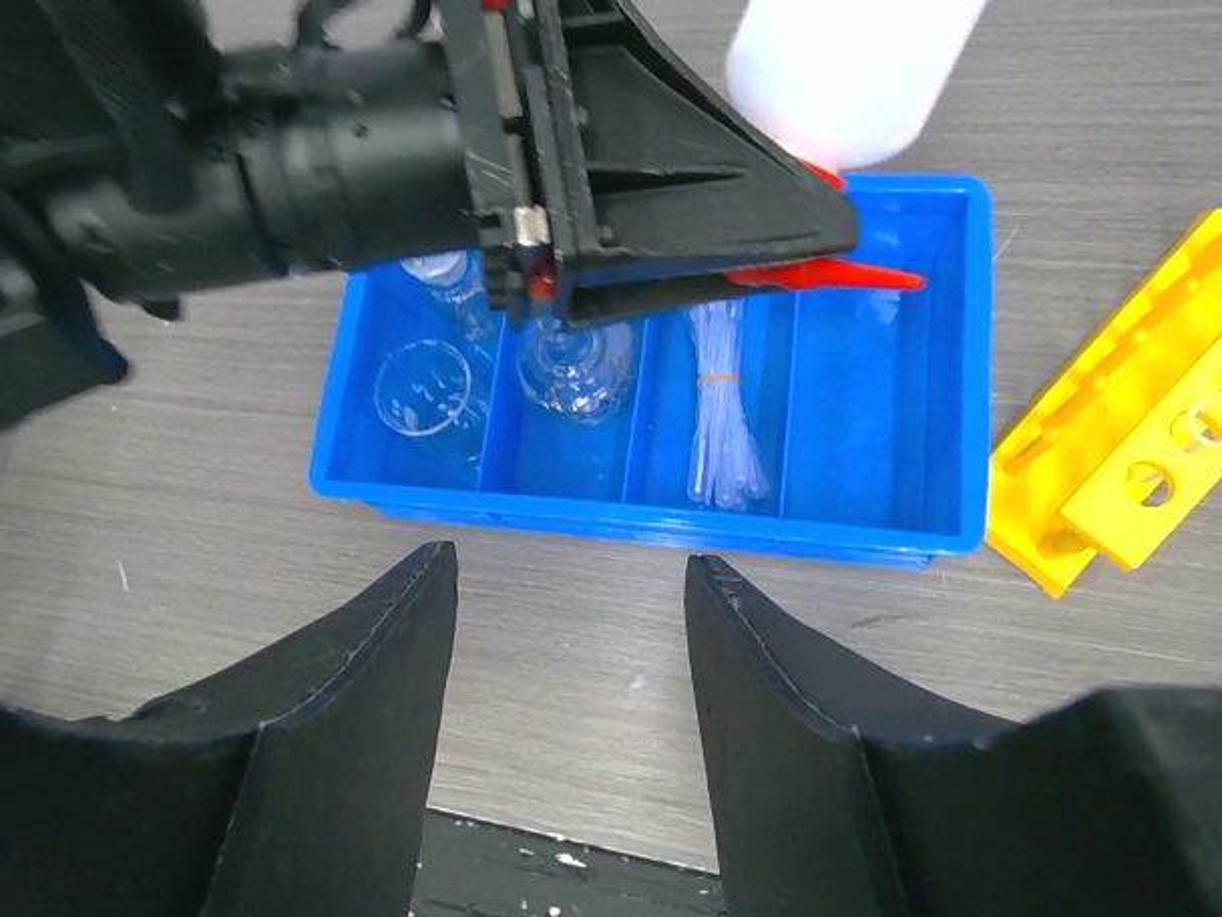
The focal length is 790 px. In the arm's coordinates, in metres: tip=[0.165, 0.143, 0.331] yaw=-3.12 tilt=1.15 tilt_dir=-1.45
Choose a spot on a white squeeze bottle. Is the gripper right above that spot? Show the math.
White squeeze bottle: pixel (841, 79)
Spot straight below the gripper: (699, 657)
Offset right in the picture: about 0.064 m
Offset up in the picture: about 0.135 m
Picture right, in the arm's axes = (cos(yaw), sin(yaw)) = (cos(-3.12), sin(-3.12)) = (-1.000, -0.022)
Picture up, in the arm's axes = (-sin(yaw), cos(yaw)) = (0.022, -1.000)
Move = offset right * picture right + offset up * picture up = 0.064 * (-1.000, -0.022) + 0.135 * (0.022, -1.000) = (-0.061, -0.136) m
Goal = tip + move = (0.165, 0.143) + (-0.061, -0.136) = (0.104, 0.007) m
Length of the move = sqrt((-0.061)^2 + (-0.136)^2) = 0.149 m
Lined up (within 0.02 m)? 0.149 >= 0.02, so no
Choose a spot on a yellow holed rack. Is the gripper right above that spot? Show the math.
Yellow holed rack: pixel (1112, 457)
Spot straight below the gripper: (699, 657)
Offset right in the picture: about 0.195 m
Offset up in the picture: about 0.083 m
Picture right, in the arm's axes = (cos(yaw), sin(yaw)) = (cos(-3.12), sin(-3.12)) = (-1.000, -0.022)
Picture up, in the arm's axes = (-sin(yaw), cos(yaw)) = (0.022, -1.000)
Move = offset right * picture right + offset up * picture up = 0.195 * (-1.000, -0.022) + 0.083 * (0.022, -1.000) = (-0.193, -0.087) m
Goal = tip + move = (0.165, 0.143) + (-0.193, -0.087) = (-0.028, 0.056) m
Length of the move = sqrt((-0.193)^2 + (-0.087)^2) = 0.212 m
Lined up (within 0.02 m)? 0.212 >= 0.02, so no
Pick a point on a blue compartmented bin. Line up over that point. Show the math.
Blue compartmented bin: pixel (867, 383)
Spot straight below the gripper: (699, 657)
Offset right in the picture: about 0.105 m
Offset up in the picture: about 0.160 m
Picture right, in the arm's axes = (cos(yaw), sin(yaw)) = (cos(-3.12), sin(-3.12)) = (-1.000, -0.022)
Picture up, in the arm's axes = (-sin(yaw), cos(yaw)) = (0.022, -1.000)
Move = offset right * picture right + offset up * picture up = 0.105 * (-1.000, -0.022) + 0.160 * (0.022, -1.000) = (-0.101, -0.162) m
Goal = tip + move = (0.165, 0.143) + (-0.101, -0.162) = (0.064, -0.019) m
Length of the move = sqrt((-0.101)^2 + (-0.162)^2) = 0.191 m
Lined up before moving (within 0.02 m)? 0.191 >= 0.02, so no
